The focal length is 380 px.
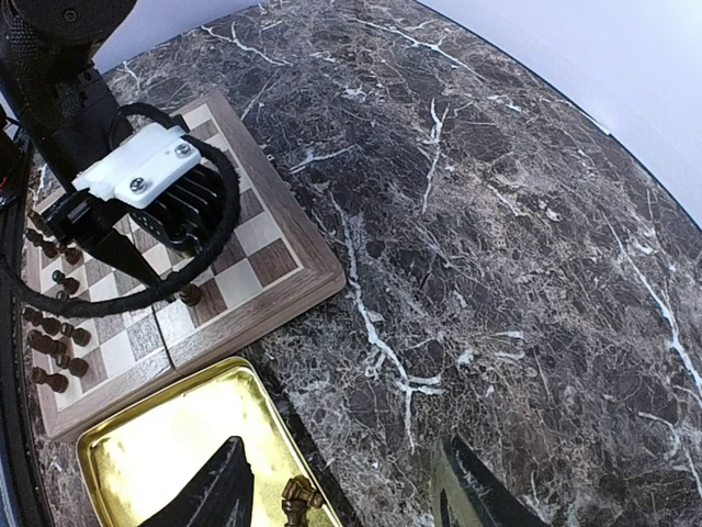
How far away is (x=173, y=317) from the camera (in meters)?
0.265

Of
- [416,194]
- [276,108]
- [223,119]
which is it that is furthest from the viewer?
[276,108]

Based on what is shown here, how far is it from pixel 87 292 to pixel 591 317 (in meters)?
0.436

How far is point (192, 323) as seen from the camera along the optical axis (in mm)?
261

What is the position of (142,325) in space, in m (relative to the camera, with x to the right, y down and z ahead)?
(-0.155, 0.048, 0.264)

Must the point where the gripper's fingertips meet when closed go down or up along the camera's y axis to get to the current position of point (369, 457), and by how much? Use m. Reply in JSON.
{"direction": "down", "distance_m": 0.079}

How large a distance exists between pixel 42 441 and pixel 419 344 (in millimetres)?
349

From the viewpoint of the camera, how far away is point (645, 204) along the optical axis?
30.9 cm

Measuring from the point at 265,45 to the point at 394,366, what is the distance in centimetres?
49.8

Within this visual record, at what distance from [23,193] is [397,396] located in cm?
56.4

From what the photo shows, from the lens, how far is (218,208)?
0.144 meters

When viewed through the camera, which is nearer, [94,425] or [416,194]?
[94,425]

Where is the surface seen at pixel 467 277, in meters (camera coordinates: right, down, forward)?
(0.102, 0.010, 0.291)

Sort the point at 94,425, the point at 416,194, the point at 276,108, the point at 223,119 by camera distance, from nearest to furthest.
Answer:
the point at 94,425
the point at 416,194
the point at 223,119
the point at 276,108

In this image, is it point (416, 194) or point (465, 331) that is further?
point (416, 194)

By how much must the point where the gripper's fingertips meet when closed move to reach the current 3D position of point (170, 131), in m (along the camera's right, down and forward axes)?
(-0.080, -0.114, 0.064)

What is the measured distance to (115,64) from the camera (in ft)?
1.899

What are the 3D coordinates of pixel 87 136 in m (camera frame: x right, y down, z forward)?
(-0.135, -0.068, 0.162)

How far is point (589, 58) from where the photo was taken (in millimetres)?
351

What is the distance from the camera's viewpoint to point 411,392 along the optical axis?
0.252 m

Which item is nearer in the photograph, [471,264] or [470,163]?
[471,264]

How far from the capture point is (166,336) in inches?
10.15

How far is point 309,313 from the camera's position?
11.34 inches

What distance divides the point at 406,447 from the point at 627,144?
1.451ft

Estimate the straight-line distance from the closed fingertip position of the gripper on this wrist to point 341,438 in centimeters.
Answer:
16.2

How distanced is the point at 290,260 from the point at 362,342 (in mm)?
80

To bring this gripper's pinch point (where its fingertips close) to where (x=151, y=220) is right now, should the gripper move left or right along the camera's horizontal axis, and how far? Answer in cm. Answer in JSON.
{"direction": "left", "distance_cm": 7.8}
